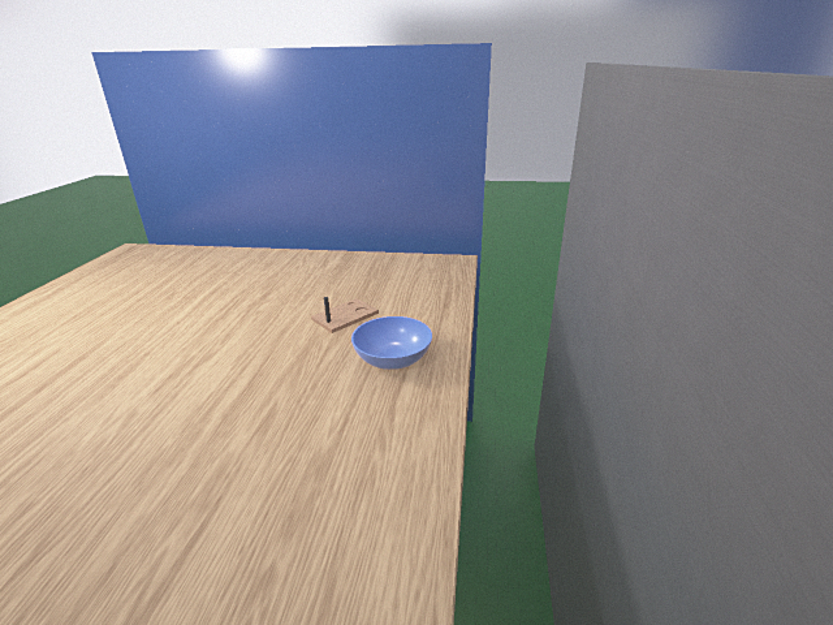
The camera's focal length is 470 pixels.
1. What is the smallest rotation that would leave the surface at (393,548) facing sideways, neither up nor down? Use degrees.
90°
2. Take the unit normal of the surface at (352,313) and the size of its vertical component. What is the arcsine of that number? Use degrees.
86°
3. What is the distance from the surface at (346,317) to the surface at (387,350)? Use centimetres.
16 cm
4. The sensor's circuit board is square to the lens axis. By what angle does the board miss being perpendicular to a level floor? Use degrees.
28°
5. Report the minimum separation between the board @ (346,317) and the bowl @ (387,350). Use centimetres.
9 cm
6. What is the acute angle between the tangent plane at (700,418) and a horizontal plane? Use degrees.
90°
